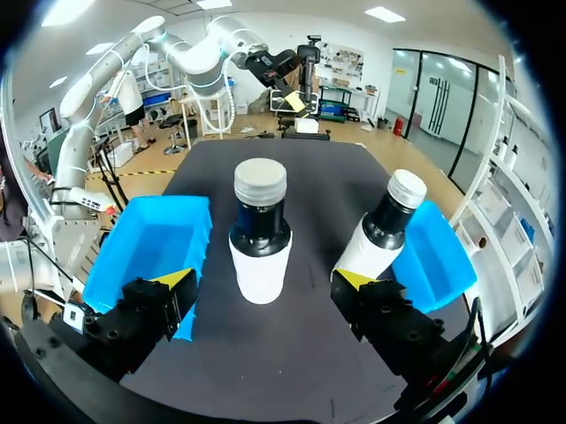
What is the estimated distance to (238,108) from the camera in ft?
11.922

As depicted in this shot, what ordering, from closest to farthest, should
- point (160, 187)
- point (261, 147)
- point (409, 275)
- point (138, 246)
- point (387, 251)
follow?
point (387, 251) < point (409, 275) < point (138, 246) < point (261, 147) < point (160, 187)

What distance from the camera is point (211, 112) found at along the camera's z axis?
9.894ft

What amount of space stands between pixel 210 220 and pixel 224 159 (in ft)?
0.835

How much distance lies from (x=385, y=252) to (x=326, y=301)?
4.99 inches

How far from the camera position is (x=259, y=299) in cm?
23.5

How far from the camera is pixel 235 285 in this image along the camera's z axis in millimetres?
264

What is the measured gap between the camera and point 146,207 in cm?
30.6

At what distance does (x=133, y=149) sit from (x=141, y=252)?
2.993 m

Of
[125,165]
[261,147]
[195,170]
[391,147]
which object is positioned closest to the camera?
[195,170]

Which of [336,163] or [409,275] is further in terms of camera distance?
[336,163]

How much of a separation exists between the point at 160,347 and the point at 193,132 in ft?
9.373

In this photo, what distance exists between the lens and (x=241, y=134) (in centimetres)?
271.4

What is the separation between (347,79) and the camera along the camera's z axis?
3.373m

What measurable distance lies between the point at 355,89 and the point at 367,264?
4.735 metres

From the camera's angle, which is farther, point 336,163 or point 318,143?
point 318,143

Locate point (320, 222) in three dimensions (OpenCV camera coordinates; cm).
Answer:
(9.7, 3.1, 37.3)

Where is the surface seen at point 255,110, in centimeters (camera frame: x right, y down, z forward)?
(-38.9, -211.0, 371.5)

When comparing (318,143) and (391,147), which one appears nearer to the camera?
(318,143)

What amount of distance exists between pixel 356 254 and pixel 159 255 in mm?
315

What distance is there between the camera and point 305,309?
0.238m

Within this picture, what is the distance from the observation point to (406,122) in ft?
10.963

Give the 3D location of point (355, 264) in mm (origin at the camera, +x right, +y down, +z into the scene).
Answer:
(102, 72, 209)
